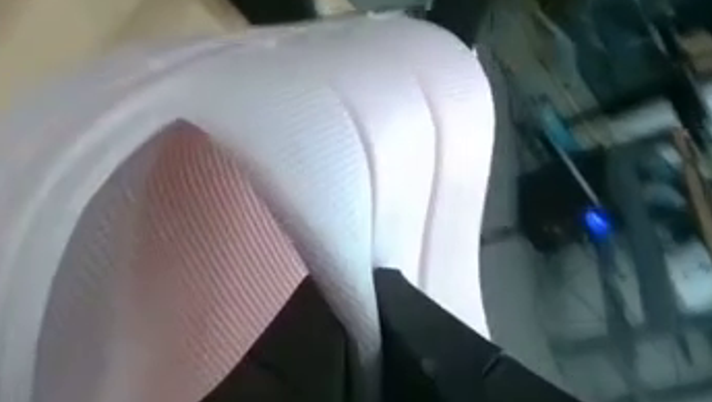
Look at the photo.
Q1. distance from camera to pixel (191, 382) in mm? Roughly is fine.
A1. 126 mm

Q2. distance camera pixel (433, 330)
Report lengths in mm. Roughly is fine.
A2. 82 mm

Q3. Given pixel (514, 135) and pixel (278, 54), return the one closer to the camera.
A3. pixel (278, 54)

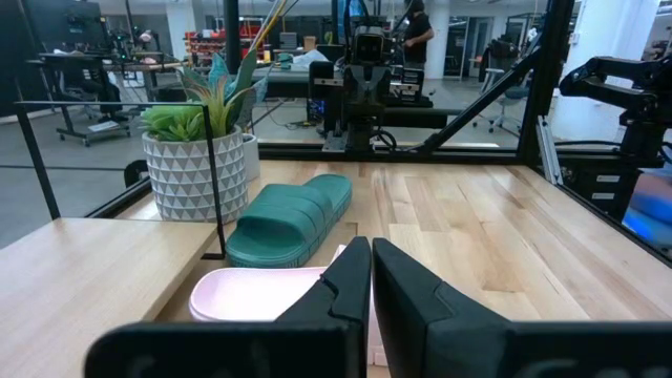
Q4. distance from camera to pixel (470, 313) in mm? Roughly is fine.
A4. 61 mm

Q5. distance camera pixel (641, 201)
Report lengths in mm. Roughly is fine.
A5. 723 mm

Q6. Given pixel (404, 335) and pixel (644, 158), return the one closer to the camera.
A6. pixel (404, 335)

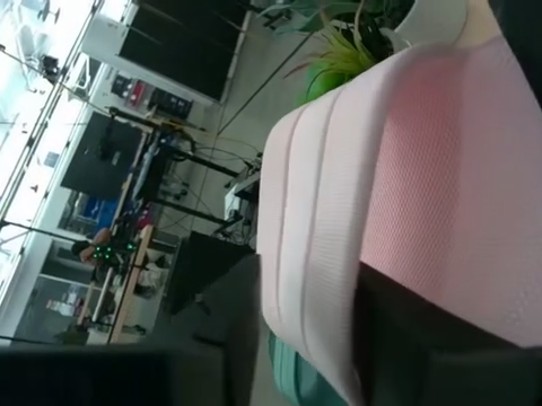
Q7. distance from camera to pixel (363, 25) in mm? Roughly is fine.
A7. 392 mm

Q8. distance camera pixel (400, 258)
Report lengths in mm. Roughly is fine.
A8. 132 mm

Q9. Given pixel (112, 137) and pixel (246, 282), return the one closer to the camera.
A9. pixel (246, 282)

